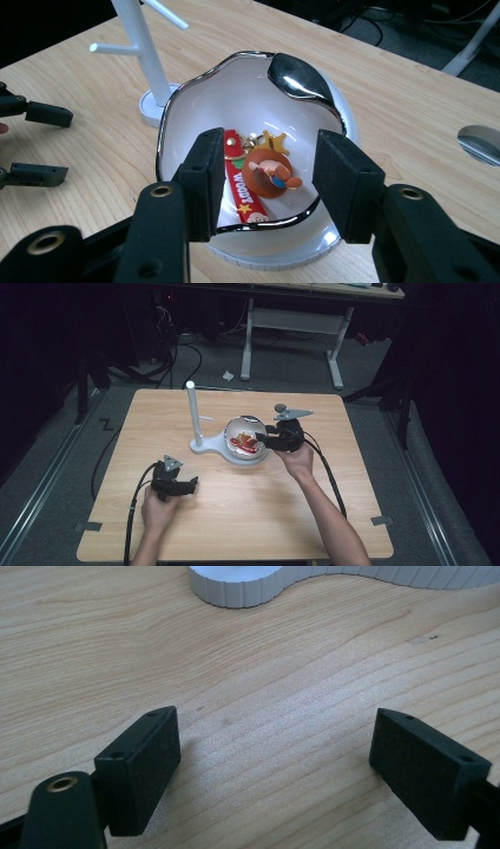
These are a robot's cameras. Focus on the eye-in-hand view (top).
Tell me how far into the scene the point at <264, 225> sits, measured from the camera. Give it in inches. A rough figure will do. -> approx. 5 inches
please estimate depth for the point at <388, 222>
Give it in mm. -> approx. 67 millimetres
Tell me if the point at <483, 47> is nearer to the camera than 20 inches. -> no
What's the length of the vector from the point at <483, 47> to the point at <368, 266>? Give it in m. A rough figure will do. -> approx. 1.72 metres
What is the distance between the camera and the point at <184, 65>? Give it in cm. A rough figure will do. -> approx. 35 centimetres
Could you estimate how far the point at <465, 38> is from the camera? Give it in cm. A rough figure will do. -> approx. 138 centimetres
